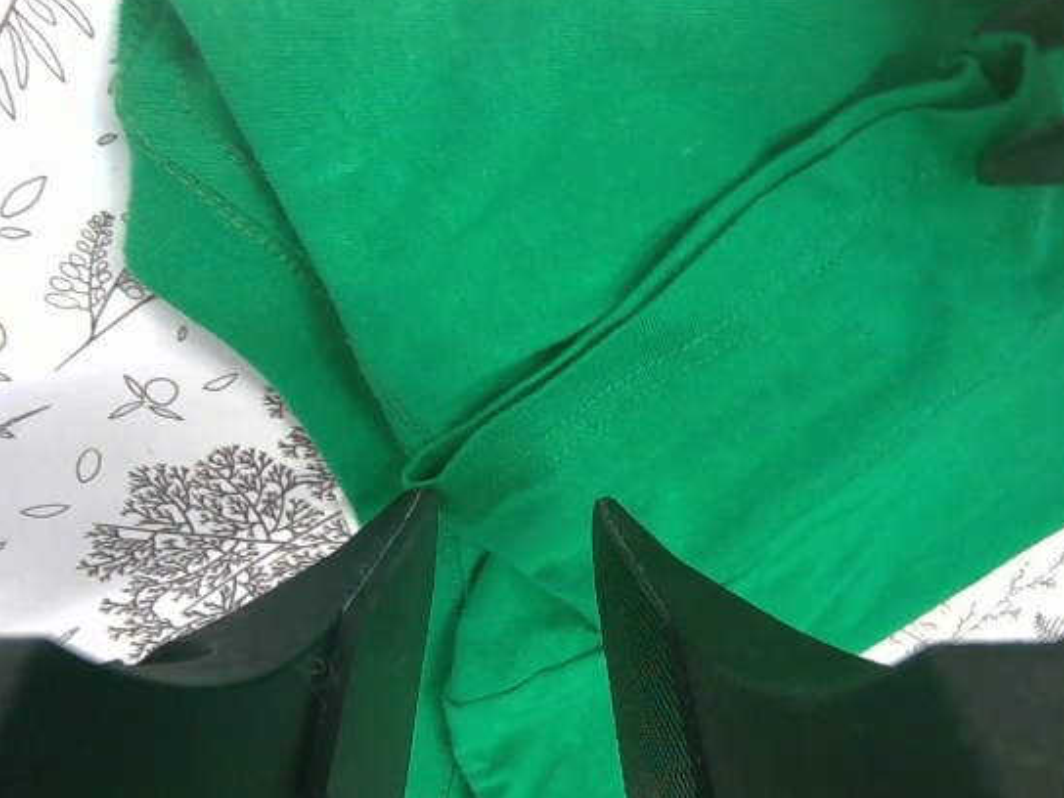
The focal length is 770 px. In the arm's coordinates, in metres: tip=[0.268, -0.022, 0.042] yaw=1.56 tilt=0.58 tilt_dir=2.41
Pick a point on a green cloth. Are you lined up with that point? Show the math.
Green cloth: pixel (566, 223)
Spot straight below the gripper: (491, 489)
Gap right in the picture ≈ 0.015 m
Gap up in the picture ≈ 0.052 m
Picture right, in the arm's axes = (cos(yaw), sin(yaw)) = (cos(1.56), sin(1.56)) = (0.011, 1.000)
Picture up, in the arm's axes = (-sin(yaw), cos(yaw)) = (-1.000, 0.011)
Move = gap right * picture right + gap up * picture up = 0.015 * (0.011, 1.000) + 0.052 * (-1.000, 0.011) = (-0.052, 0.016) m
Target = tip + move = (0.268, -0.022) + (-0.052, 0.016) = (0.216, -0.006) m
Length of the move = sqrt((-0.052)^2 + 0.016^2) = 0.054 m
Lined up (within 0.02 m)? 0.054 >= 0.02, so no
